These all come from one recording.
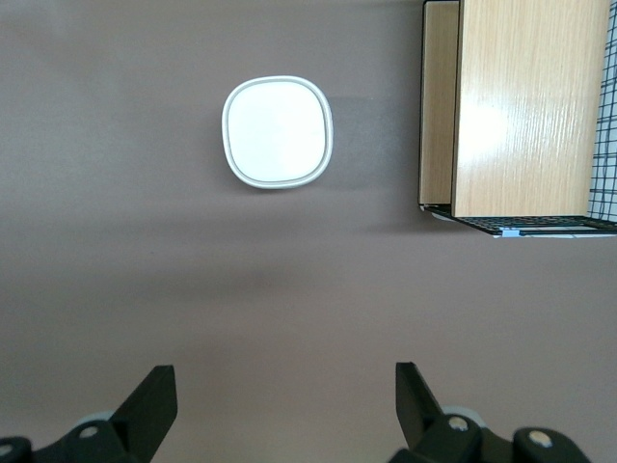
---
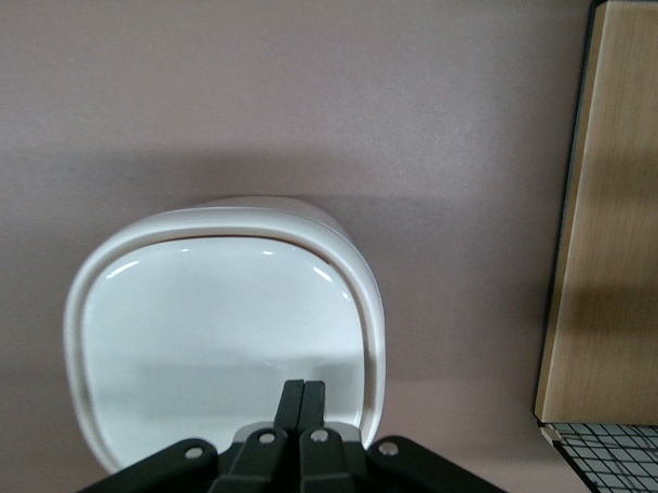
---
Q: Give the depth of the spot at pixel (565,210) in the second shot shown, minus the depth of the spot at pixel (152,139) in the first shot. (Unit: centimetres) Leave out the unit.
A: -29.0
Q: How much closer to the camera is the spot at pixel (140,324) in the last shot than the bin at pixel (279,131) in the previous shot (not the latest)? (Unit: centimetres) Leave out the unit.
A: 27.9
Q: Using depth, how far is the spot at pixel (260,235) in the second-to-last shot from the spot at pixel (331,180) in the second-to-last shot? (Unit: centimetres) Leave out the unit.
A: 14.3
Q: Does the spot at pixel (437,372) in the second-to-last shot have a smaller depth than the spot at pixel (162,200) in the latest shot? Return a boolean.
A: False
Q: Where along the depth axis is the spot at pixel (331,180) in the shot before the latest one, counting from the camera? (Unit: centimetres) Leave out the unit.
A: 58.7
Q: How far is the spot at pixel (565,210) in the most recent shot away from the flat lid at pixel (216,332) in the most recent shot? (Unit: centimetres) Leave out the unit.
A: 25.2
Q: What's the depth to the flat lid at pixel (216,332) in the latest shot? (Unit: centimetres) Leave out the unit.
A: 16.5
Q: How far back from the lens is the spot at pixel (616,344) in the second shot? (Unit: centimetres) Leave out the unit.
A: 29.7
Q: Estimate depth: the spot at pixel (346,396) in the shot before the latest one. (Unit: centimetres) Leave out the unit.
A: 64.7
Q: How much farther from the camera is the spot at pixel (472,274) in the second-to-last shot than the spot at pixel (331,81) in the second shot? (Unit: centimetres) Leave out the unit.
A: 33.2
